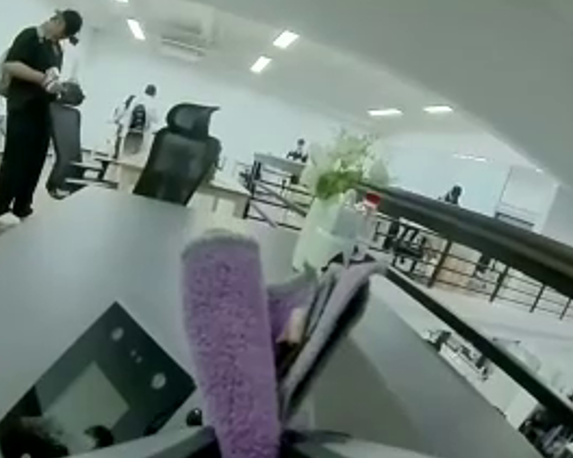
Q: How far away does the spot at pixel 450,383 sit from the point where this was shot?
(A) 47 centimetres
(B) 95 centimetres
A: (A) 47 centimetres
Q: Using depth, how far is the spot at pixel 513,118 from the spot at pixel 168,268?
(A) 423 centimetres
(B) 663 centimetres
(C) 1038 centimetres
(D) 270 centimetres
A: (A) 423 centimetres
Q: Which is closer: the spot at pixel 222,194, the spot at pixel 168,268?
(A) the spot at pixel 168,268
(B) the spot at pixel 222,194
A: (A) the spot at pixel 168,268
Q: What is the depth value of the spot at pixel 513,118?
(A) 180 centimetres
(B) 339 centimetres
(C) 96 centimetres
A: (B) 339 centimetres
